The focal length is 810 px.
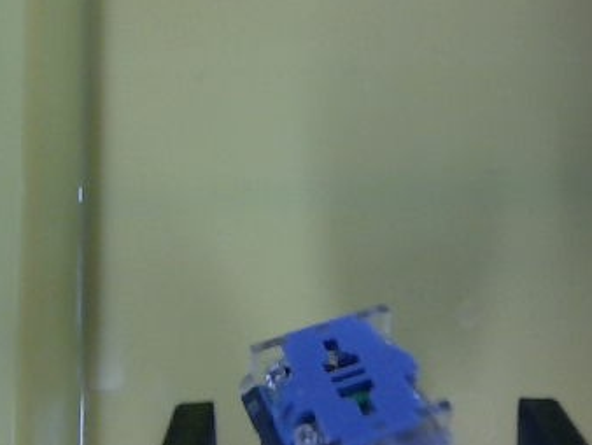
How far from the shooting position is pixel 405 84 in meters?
0.23

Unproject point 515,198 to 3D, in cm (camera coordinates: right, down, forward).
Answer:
(6.4, -0.7, 23.9)

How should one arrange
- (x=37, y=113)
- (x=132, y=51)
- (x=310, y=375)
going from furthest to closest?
(x=132, y=51)
(x=37, y=113)
(x=310, y=375)

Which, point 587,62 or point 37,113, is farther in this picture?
point 587,62

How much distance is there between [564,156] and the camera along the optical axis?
0.789 ft

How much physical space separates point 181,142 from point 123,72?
0.03m

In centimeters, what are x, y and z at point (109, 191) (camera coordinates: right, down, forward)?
(-5.1, -0.9, 22.5)

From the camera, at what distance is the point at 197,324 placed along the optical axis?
0.23m

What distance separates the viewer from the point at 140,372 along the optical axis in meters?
0.23

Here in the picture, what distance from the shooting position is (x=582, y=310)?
24.1 centimetres

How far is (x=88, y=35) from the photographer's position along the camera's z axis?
0.735ft

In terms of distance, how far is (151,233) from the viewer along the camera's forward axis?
227mm

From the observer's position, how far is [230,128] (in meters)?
0.23

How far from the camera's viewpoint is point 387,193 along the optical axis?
0.23 m

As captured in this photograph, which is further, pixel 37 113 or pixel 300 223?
pixel 300 223

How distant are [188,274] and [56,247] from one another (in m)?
0.04

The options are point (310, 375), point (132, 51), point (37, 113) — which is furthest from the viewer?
point (132, 51)

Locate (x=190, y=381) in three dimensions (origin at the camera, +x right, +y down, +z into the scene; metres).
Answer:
(-0.029, 0.043, 0.228)

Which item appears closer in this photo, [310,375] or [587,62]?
[310,375]

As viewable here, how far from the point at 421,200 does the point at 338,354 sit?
0.09 m

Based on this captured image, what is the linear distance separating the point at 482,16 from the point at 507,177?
48mm

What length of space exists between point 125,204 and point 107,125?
0.074ft

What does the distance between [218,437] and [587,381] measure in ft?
0.35
